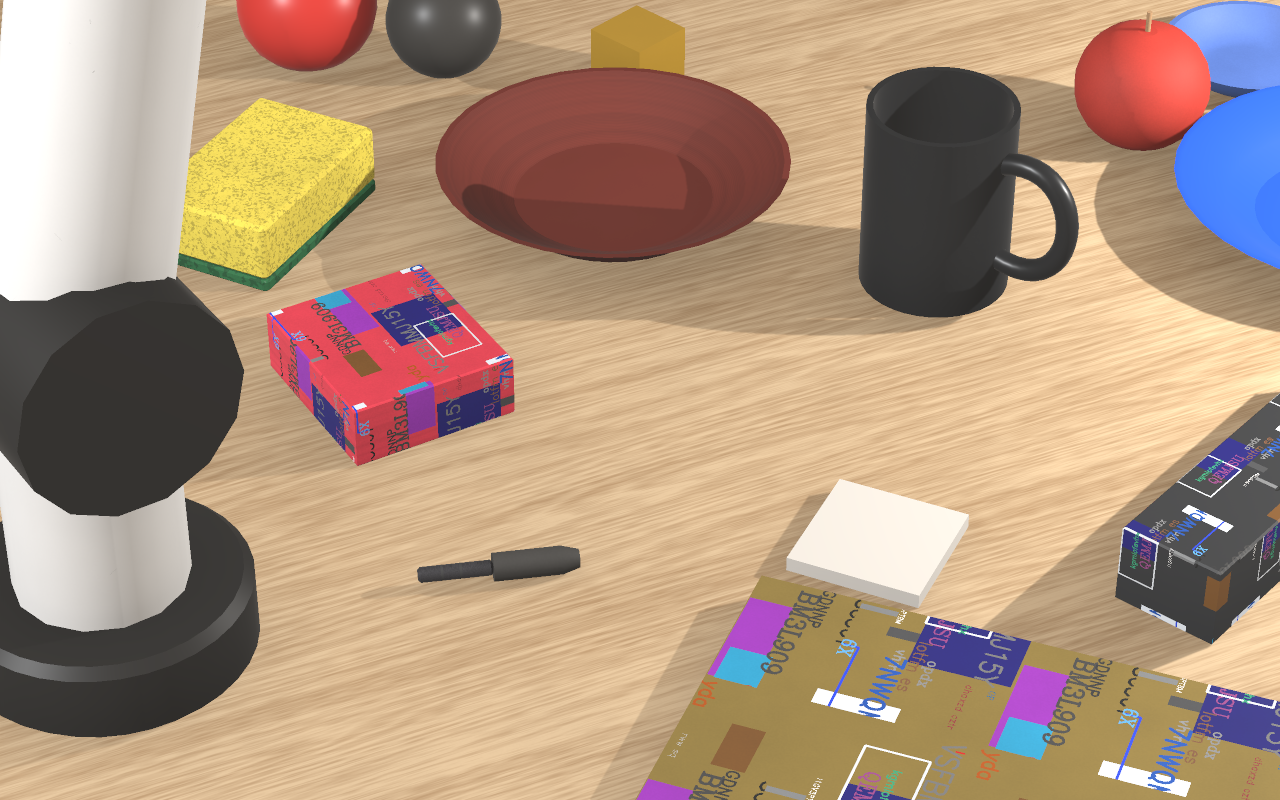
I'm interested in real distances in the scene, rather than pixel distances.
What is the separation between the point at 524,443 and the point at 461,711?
169mm

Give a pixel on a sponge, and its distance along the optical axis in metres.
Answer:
(271, 191), 1.484 metres

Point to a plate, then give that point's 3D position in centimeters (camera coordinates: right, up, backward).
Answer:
(613, 163), at (-1.2, 11.1, -155.9)

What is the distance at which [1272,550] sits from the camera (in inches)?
51.03

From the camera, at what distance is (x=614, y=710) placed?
4.118 feet

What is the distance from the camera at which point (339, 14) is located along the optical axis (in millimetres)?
1599

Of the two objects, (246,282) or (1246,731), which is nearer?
(1246,731)

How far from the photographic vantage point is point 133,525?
3.995 ft

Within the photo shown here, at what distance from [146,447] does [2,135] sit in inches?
4.87

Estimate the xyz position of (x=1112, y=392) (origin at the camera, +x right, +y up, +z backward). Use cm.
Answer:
(20.3, 0.3, -141.9)

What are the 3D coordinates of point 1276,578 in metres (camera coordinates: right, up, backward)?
(0.252, -0.071, -1.311)

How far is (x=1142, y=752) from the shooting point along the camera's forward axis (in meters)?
1.219

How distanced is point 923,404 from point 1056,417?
2.23 inches

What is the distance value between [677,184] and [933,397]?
19.5 centimetres

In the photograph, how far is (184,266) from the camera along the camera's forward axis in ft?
4.905

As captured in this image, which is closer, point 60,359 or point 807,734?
point 60,359

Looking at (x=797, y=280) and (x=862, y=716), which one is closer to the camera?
(x=862, y=716)

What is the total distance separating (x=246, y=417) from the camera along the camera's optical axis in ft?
4.610

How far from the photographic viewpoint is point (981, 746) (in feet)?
4.009
